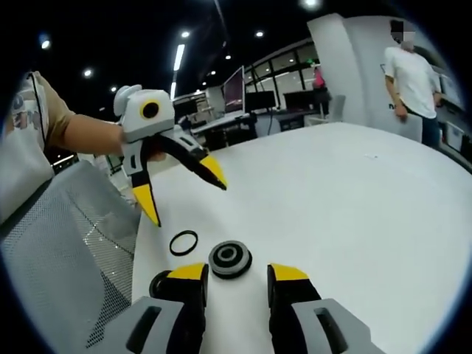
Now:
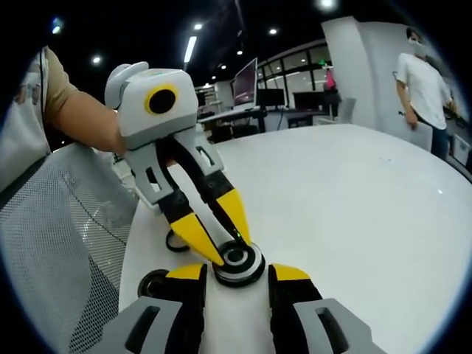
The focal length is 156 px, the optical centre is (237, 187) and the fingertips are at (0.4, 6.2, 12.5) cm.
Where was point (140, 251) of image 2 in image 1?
[148, 257]
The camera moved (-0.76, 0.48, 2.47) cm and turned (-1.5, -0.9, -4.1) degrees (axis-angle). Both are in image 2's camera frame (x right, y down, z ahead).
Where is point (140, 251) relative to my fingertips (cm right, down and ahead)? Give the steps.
Same point in image 1: (148, 257)
Lens distortion: too large to triangulate
Estimated depth ≈ 15.1 cm
Right of the camera ≈ -11.8 cm
Down from the camera ≈ 7.8 cm
Offset = (right, down, depth) - fingertips = (-11.8, 7.8, 15.1) - (0.4, 6.2, 12.5) = (-12.2, 1.6, 2.6) cm
Would closing now pinch that exact spot? no
